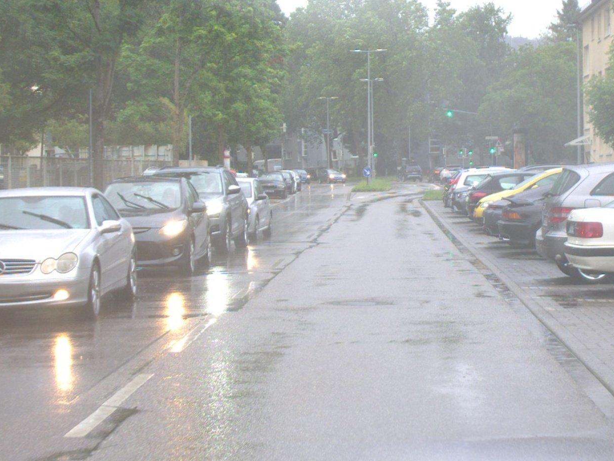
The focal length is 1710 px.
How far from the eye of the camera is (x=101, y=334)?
17.1 meters

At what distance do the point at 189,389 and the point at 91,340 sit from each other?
5982 millimetres

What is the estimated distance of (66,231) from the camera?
1764 centimetres

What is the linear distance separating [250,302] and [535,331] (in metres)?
3.87

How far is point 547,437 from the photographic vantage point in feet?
30.5

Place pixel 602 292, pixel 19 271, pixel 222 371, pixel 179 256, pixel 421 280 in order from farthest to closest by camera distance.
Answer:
pixel 179 256
pixel 421 280
pixel 602 292
pixel 19 271
pixel 222 371

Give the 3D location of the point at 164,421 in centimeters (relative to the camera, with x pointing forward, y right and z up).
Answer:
(1004, -84, -111)

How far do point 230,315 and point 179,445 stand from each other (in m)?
7.67

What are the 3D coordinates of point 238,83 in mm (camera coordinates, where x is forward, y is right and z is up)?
(65207, -2629, 5575)

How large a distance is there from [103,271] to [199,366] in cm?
483

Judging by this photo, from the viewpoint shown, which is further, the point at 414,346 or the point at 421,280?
the point at 421,280

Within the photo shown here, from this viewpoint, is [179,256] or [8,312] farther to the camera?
[179,256]

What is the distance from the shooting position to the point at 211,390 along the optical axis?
37.3 ft

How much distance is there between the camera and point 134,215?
778 inches

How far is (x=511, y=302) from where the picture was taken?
1802 centimetres

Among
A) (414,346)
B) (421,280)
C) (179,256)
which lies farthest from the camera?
(179,256)

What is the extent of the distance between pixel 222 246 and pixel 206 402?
1675cm

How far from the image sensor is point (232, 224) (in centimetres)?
3103

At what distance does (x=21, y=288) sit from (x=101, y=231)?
1.25 meters

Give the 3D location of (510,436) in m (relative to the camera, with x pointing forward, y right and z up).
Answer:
(9.47, 1.13, -1.14)

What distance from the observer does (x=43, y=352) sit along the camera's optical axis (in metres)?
17.1

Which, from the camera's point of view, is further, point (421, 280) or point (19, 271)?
point (421, 280)

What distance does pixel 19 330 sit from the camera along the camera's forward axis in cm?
1694
